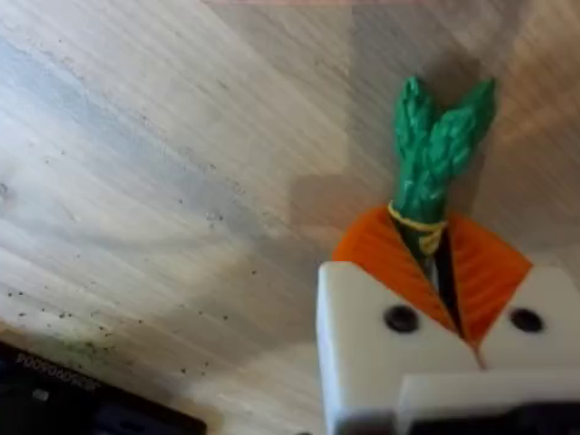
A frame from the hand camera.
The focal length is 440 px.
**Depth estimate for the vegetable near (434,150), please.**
17.1 cm

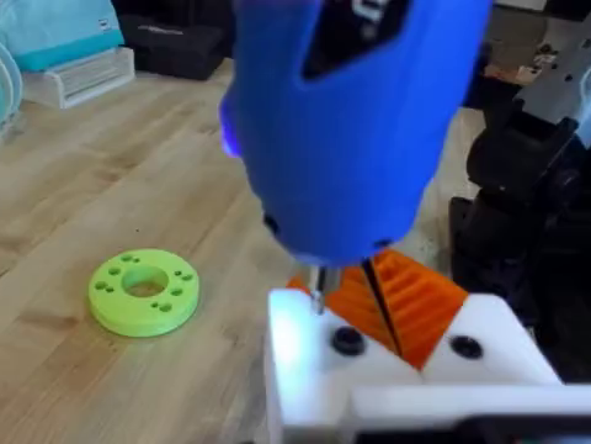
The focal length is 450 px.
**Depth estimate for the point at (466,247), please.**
48.6 cm

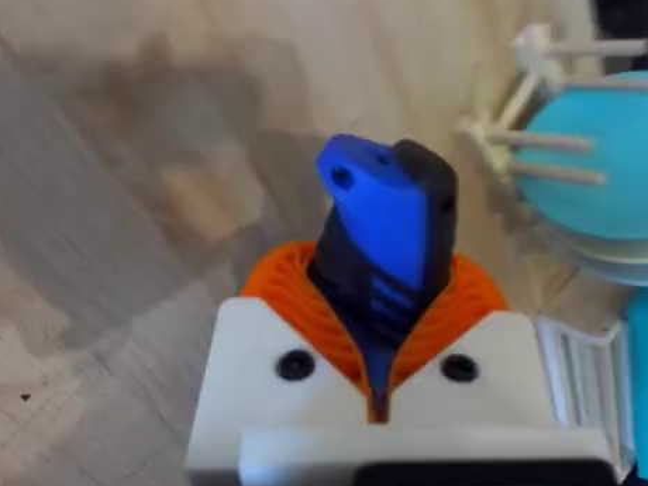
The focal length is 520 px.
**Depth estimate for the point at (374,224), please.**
16.6 cm

